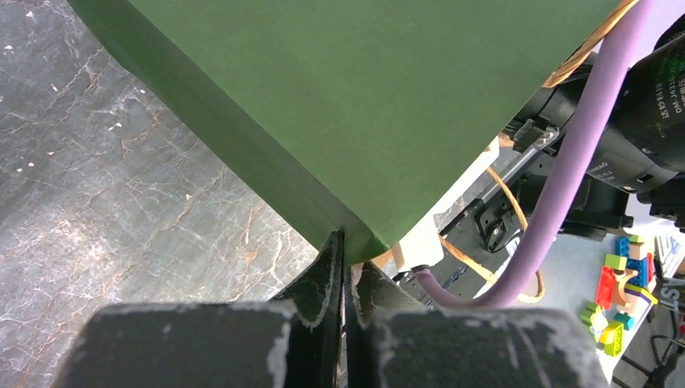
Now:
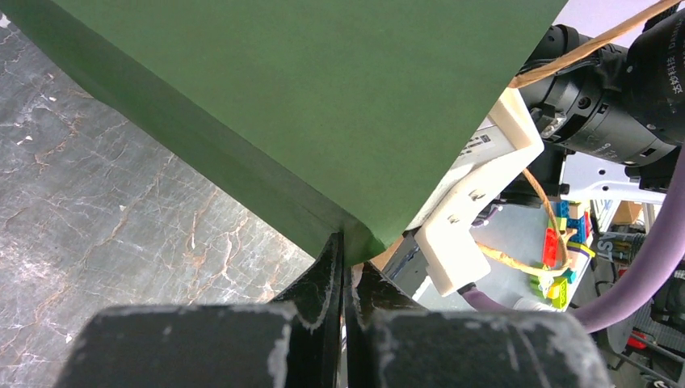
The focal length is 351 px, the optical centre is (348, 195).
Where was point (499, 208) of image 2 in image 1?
[553, 237]
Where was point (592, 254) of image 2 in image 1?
[654, 300]
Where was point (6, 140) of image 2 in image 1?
[100, 125]
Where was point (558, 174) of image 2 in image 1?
[623, 206]
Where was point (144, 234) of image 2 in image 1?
[204, 224]
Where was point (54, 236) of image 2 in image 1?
[127, 216]
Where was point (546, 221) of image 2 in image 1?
[603, 258]
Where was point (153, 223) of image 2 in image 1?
[213, 215]
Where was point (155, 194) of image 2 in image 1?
[218, 187]
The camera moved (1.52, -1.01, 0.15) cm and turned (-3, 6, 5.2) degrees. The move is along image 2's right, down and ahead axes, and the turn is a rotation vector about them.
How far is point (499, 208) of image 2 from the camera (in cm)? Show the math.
Match in image 1: (553, 237)
Lens distortion: small
With the camera's turn undone = (553, 237) rotated by (3, -6, -5.2) degrees = (508, 201)
Parallax in x = 508 − 499 = 9 px, too small to triangulate
Depth by eye ≈ 60.2 cm
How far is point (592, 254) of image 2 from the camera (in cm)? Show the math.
Match in image 1: (654, 300)
Lens distortion: small
With the camera's turn undone = (654, 300) rotated by (3, -6, -5.2) degrees = (598, 249)
Parallax in x = 598 − 592 = 6 px, too small to triangulate
Depth by eye ≈ 79.8 cm
